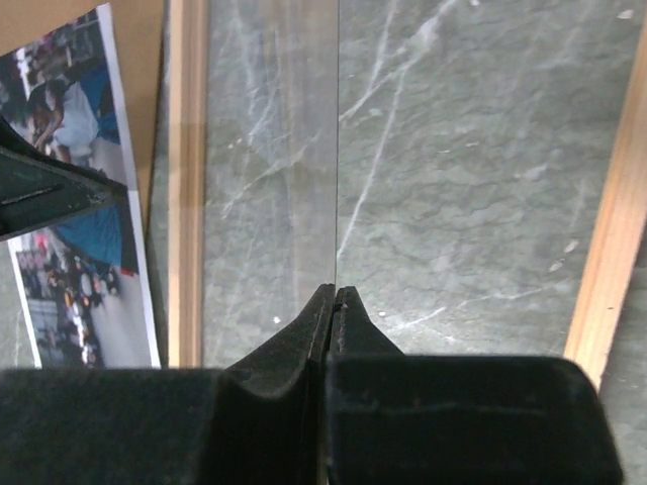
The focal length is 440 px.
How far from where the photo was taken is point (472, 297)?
0.877 feet

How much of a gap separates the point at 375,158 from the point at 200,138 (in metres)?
0.166

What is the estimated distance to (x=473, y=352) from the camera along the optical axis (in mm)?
273

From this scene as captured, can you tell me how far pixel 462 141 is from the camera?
25.5cm

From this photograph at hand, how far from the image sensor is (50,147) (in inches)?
19.93

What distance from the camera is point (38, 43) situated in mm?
482

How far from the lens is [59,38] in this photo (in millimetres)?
460

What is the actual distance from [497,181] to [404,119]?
7.0 cm

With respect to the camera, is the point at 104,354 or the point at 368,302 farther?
the point at 104,354

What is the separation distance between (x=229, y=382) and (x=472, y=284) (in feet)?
0.822

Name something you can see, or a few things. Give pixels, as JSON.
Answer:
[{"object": "clear pane", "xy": [268, 202]}]

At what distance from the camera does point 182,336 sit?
0.415 metres

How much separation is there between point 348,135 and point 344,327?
21.7 centimetres

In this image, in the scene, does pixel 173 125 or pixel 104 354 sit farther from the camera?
pixel 104 354

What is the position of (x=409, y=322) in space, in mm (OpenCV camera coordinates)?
(59, 55, 295)

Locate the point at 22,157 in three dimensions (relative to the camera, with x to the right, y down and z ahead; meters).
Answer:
(-0.207, -0.059, 0.315)

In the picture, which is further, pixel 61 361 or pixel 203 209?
pixel 61 361

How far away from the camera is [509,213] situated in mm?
247
